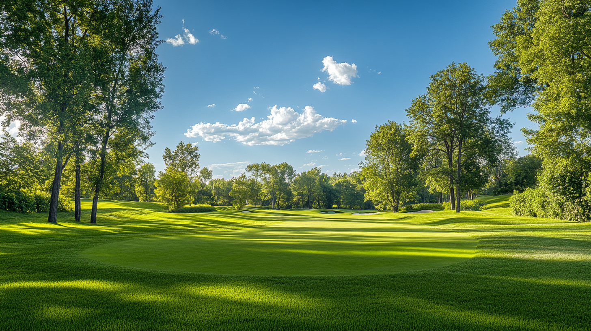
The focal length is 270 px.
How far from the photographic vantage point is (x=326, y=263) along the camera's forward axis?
6988mm

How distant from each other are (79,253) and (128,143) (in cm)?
1739

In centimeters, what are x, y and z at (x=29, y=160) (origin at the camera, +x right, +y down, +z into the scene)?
(-1644, -31, 1648)

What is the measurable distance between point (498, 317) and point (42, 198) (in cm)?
3226

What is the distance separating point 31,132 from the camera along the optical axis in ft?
55.8

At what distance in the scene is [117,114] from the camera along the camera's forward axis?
21.4 metres

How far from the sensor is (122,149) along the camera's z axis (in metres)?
23.0

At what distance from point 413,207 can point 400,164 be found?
9.11m

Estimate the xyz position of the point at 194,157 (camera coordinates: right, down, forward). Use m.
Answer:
(-28.66, -2.35, 75.50)

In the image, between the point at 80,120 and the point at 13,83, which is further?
the point at 80,120

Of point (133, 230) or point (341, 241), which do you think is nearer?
point (341, 241)

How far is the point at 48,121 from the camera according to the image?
55.4ft

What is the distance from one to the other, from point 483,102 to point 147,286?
37.7m

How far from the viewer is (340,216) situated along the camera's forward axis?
161 ft

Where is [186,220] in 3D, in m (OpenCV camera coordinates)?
(-11.90, 6.03, 29.03)

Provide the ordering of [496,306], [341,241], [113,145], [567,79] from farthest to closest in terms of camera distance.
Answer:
1. [113,145]
2. [567,79]
3. [341,241]
4. [496,306]

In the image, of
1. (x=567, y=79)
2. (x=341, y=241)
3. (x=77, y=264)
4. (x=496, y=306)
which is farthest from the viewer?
(x=567, y=79)

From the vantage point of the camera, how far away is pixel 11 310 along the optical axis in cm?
403

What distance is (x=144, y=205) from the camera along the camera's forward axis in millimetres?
47625

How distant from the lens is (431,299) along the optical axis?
4.34 meters

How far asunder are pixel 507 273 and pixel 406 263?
2.04 m

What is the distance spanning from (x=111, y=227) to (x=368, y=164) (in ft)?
142
